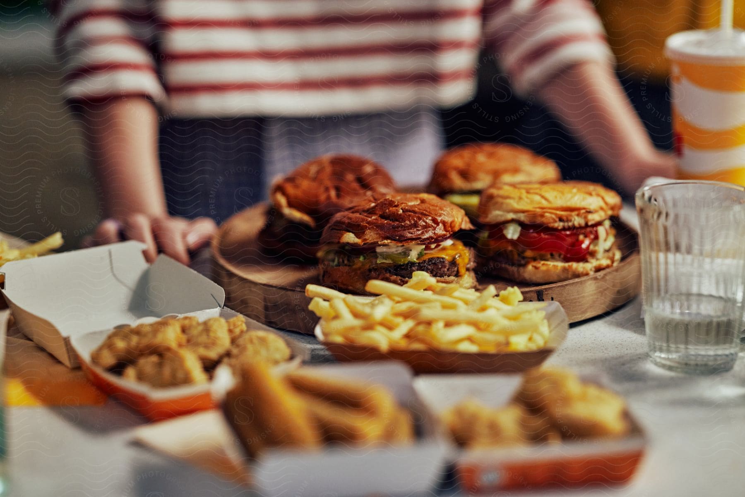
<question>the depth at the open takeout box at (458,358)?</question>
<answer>around 0.680 meters</answer>
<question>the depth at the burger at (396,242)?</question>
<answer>around 0.801 meters</answer>
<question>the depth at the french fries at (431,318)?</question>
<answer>around 0.697 meters</answer>
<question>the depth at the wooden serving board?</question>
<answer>around 0.876 meters</answer>
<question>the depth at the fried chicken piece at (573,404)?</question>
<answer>around 0.606 meters</answer>
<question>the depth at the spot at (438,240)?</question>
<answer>around 0.810 meters</answer>
